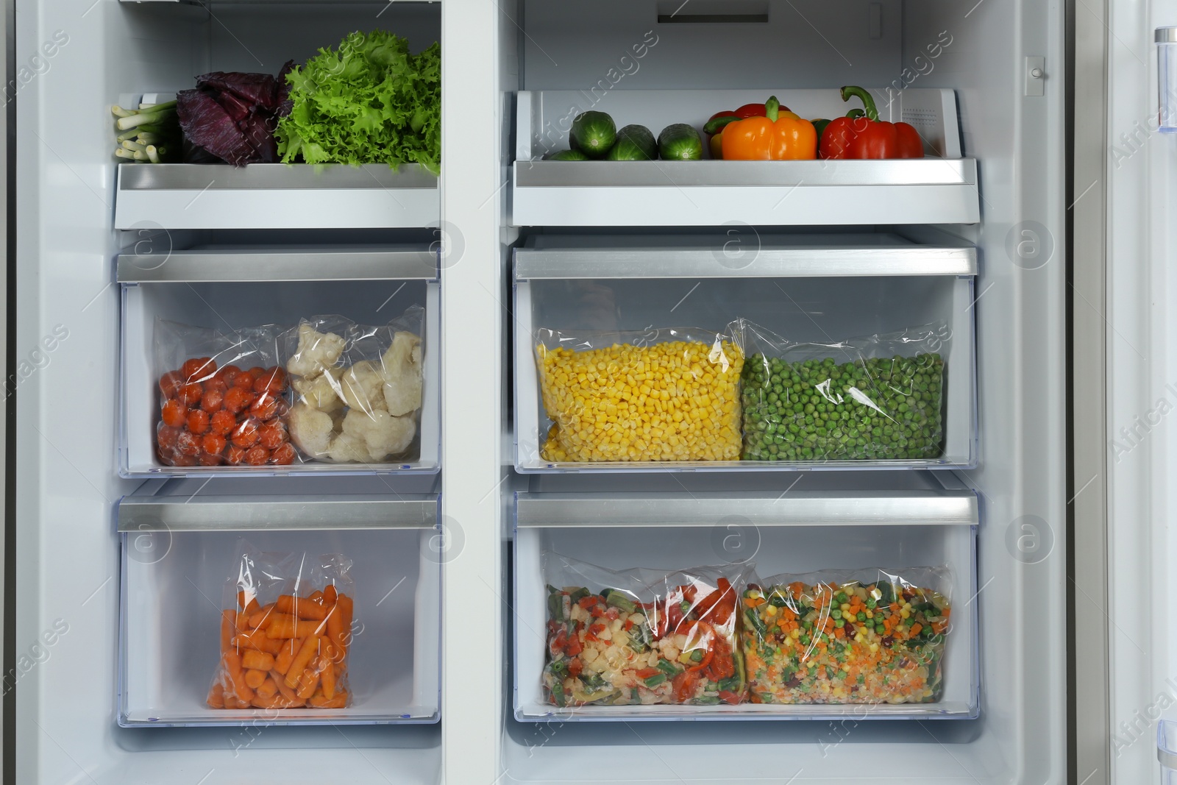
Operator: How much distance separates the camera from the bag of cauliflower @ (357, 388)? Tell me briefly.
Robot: Roughly 41.3 inches from the viewpoint.
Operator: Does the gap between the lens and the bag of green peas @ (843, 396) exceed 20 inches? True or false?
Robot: True
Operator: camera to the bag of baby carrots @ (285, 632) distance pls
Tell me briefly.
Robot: Around 41.7 inches.
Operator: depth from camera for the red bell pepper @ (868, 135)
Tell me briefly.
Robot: I'd say 41.5 inches.
